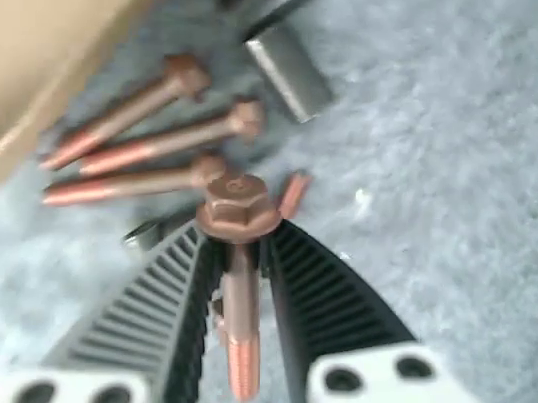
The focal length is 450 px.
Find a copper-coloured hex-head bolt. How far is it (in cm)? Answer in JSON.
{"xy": [206, 168], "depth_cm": 16.6}
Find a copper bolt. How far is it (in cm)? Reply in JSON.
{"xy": [243, 120], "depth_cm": 16.1}
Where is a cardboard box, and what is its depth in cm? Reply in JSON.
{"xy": [48, 0], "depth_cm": 15.7}
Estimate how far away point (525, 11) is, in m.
0.155
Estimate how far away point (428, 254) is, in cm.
18.5
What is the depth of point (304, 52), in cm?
15.4
